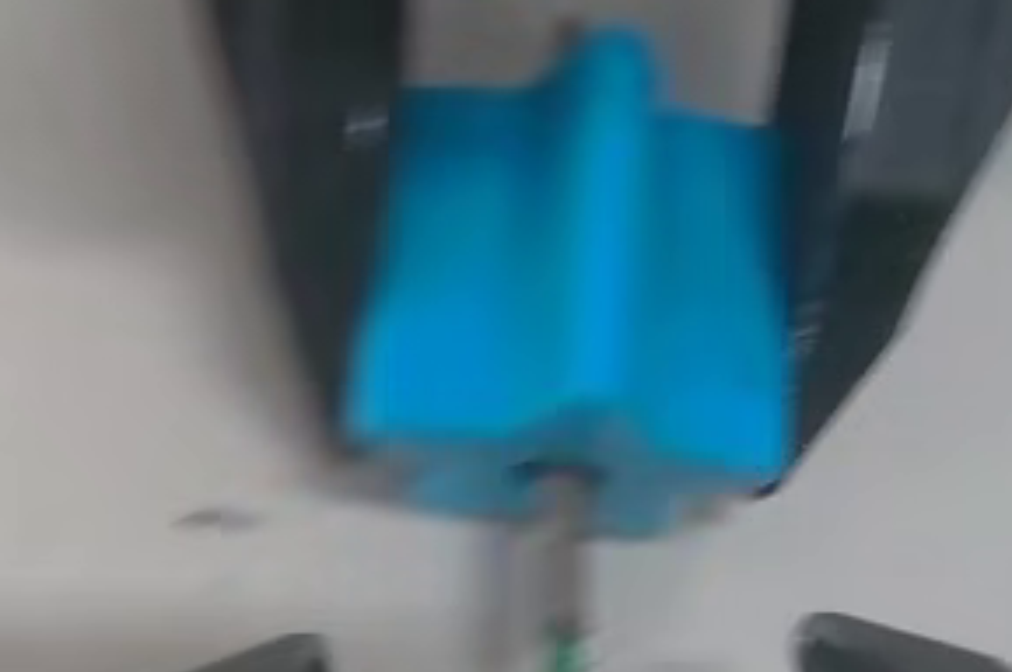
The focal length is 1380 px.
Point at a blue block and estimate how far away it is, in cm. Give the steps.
Pixel: (572, 306)
Edge pixels: (561, 462), (617, 32)
Apparent size = sqrt((617 - 561)**2 + (462 - 32)**2) = 434 px
Real size ~ 3.0 cm
Distance = focal length * real size / apparent size = 1380 * 3.0 / 434 = 9.5 cm
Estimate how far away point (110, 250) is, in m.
0.114
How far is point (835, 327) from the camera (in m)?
0.098
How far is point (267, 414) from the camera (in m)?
0.113
